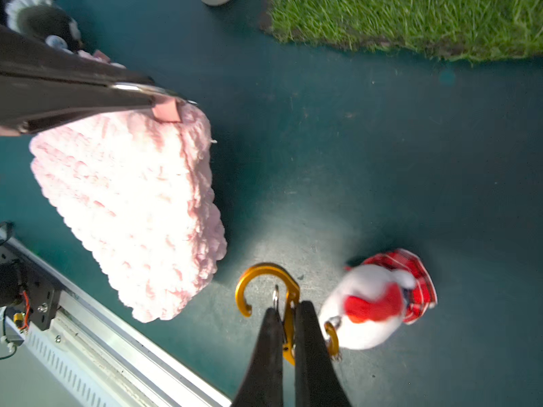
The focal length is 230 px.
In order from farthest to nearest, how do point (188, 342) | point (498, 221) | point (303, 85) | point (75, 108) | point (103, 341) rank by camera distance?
1. point (103, 341)
2. point (188, 342)
3. point (303, 85)
4. point (498, 221)
5. point (75, 108)

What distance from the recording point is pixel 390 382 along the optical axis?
7.59 inches

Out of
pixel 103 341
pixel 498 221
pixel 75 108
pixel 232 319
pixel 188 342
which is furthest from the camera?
pixel 103 341

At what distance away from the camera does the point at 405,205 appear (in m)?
0.191

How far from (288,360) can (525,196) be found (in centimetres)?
20.8

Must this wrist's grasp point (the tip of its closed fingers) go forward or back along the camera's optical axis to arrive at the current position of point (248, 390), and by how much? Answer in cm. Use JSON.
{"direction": "back", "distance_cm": 3.3}

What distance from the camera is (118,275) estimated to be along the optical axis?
0.674ft

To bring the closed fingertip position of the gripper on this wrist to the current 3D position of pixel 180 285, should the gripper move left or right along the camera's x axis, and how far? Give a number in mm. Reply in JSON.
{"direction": "left", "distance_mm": 81}

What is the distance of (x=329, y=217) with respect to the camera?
0.215 meters

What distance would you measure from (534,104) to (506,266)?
0.372ft

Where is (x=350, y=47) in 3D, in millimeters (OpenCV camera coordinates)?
(75, -139, 209)

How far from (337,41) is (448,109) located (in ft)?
0.376

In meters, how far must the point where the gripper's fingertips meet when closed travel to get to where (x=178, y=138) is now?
0.120

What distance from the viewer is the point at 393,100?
19.6 cm

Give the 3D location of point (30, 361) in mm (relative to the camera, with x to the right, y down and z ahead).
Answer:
(-387, 237, 388)

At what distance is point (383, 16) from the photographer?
0.194 m

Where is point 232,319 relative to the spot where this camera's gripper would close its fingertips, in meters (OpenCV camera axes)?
(-0.045, 0.070, 0.156)

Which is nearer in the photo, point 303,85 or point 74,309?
point 303,85

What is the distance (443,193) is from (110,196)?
10.50 inches

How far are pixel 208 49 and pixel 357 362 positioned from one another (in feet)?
1.135

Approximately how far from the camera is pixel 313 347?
0.069m

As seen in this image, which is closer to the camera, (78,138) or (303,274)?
(78,138)

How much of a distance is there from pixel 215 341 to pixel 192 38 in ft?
1.109

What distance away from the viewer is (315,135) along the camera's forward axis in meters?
0.222

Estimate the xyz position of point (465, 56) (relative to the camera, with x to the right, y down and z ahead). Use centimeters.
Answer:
(15.6, -11.1, 17.5)

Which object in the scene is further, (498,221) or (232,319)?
(232,319)

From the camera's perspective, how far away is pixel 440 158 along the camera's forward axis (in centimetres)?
18.2
